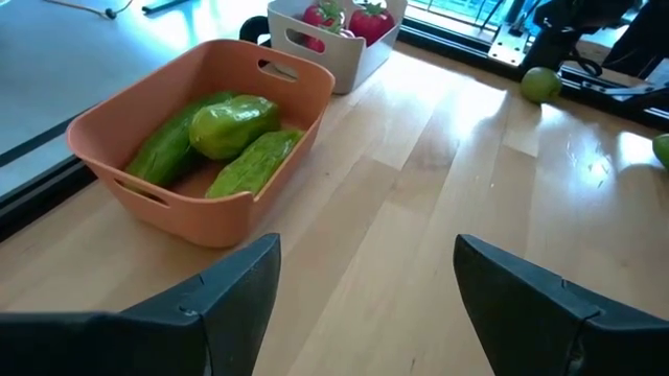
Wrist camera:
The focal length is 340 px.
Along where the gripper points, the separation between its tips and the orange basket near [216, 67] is 28.8 centimeters.
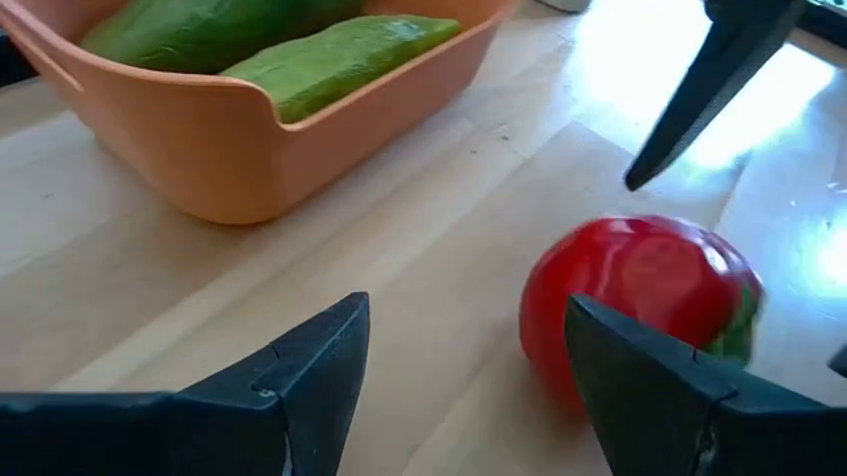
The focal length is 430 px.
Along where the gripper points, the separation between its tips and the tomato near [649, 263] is 1.0 centimeters.
